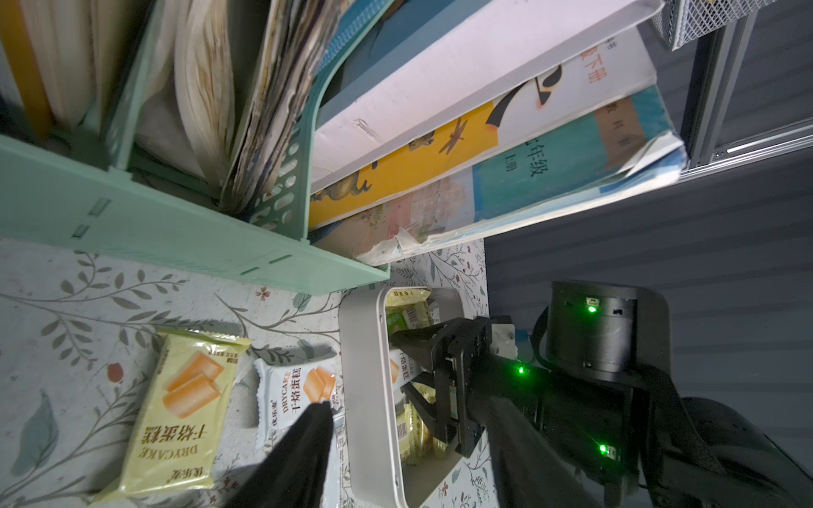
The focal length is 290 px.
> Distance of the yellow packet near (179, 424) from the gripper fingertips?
0.148 meters
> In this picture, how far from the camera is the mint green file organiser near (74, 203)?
0.111 meters
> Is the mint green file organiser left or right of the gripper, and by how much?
Left by 0.129 meters
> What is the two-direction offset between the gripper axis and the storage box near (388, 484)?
Left by 0.015 meters / down by 0.184 meters
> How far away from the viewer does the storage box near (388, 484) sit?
0.241 meters
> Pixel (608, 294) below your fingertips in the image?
No
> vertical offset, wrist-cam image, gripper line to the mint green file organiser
Up by 0.054 meters
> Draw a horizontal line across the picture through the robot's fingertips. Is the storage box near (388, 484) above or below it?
Below
